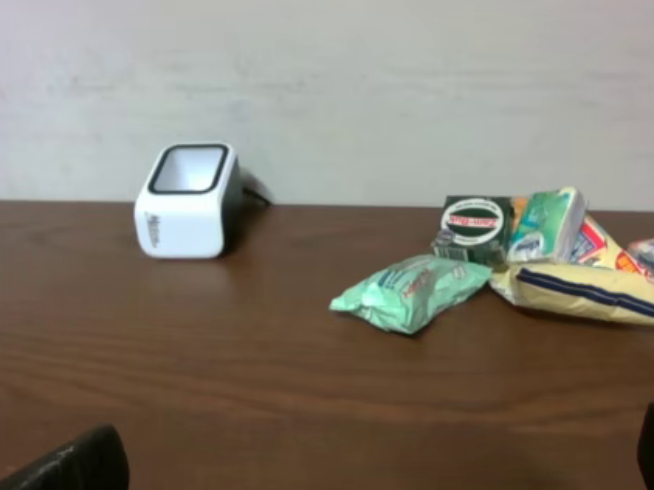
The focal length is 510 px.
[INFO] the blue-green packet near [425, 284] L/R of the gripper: Right
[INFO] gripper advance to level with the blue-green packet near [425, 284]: 29.6 cm
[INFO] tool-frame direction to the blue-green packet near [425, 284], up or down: Down
